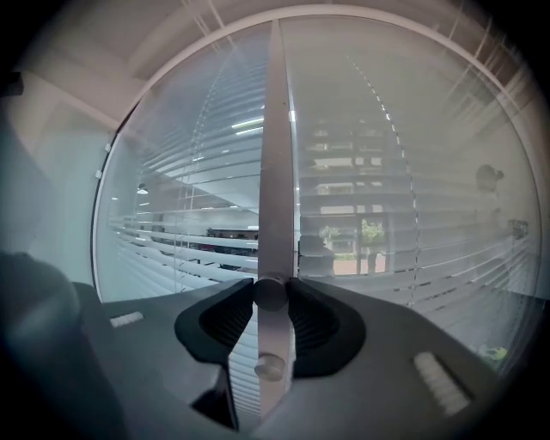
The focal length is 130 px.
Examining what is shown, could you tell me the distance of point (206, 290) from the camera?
0.064m

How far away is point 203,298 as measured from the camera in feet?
0.176

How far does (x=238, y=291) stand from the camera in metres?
0.075

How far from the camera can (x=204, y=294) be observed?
2.31 inches

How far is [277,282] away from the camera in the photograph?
94mm

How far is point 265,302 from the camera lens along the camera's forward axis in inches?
3.75

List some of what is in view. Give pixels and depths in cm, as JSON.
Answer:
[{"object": "small round grey metal knob", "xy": [270, 293], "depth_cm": 9.4}]

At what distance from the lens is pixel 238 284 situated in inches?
3.24

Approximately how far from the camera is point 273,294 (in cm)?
9.4
